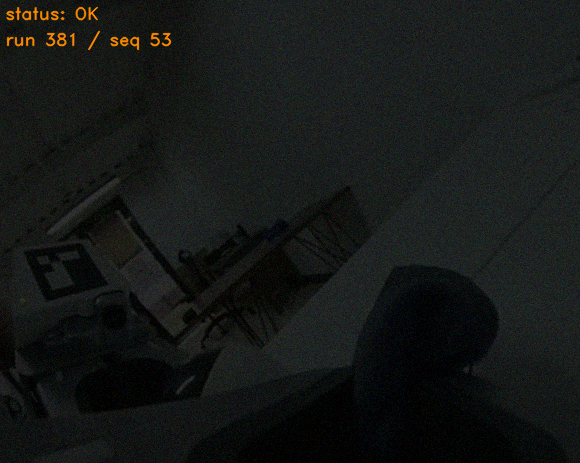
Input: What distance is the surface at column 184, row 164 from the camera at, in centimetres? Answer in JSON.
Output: {"value_cm": 328.9}
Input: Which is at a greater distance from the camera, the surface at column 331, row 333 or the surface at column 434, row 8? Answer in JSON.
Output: {"value": "surface at column 434, row 8"}
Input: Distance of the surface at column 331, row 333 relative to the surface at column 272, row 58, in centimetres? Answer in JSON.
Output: {"value_cm": 147.4}
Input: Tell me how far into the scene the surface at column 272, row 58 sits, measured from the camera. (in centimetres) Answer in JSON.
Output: {"value_cm": 137.8}
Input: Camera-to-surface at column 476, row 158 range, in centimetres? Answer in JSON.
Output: {"value_cm": 42.4}
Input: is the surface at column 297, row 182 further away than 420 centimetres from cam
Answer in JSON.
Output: {"value": false}
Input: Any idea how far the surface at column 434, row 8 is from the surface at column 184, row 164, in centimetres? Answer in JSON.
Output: {"value_cm": 306.6}
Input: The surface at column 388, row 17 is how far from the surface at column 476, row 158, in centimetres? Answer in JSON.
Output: {"value_cm": 73.3}
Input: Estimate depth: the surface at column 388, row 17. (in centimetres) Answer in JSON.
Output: {"value_cm": 81.5}
